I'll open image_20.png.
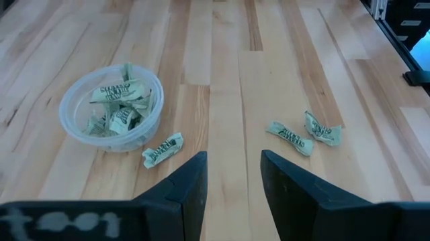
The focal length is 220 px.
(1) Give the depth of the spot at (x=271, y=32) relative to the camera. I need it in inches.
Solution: About 15.6 in.
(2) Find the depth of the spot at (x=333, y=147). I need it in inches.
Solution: About 10.4 in.
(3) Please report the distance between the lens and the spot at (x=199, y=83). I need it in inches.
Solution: About 12.6 in.
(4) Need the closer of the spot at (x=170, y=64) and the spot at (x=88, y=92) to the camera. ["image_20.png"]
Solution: The spot at (x=88, y=92).
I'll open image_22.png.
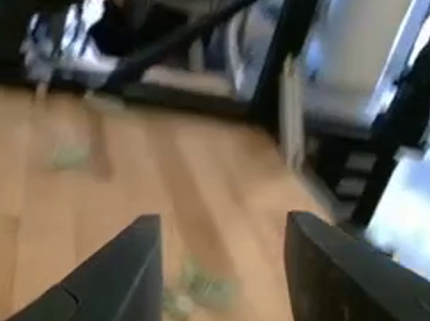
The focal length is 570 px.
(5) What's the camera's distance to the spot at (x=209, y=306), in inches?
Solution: About 16.8 in.
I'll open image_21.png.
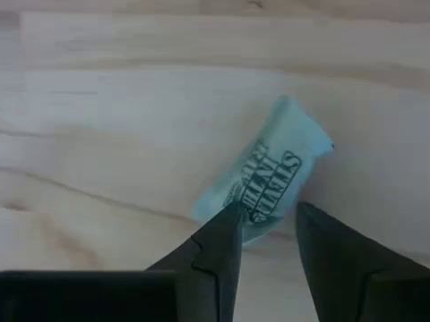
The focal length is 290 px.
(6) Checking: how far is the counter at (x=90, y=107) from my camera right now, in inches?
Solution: About 4.9 in.
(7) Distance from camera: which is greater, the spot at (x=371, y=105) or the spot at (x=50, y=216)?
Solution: The spot at (x=50, y=216).
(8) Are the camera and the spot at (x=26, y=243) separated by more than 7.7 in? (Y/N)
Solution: N.
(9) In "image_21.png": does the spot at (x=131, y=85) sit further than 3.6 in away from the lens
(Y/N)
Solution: Y.
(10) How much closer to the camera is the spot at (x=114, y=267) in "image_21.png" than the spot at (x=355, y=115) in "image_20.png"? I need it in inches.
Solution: 6.3 in.
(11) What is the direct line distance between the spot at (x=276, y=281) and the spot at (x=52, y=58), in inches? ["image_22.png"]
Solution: About 17.2 in.
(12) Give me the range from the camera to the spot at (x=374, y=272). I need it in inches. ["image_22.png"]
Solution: About 3.2 in.
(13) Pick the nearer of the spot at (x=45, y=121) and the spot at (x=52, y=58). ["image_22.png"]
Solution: The spot at (x=45, y=121).
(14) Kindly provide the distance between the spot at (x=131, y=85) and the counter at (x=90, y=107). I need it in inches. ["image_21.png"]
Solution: About 0.8 in.
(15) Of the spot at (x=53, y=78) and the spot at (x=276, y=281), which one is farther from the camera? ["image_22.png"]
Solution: The spot at (x=53, y=78).
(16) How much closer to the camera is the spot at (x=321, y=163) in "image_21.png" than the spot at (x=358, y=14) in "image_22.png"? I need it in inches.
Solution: 154.4 in.
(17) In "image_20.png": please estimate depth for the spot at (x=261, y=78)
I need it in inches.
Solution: About 12.9 in.
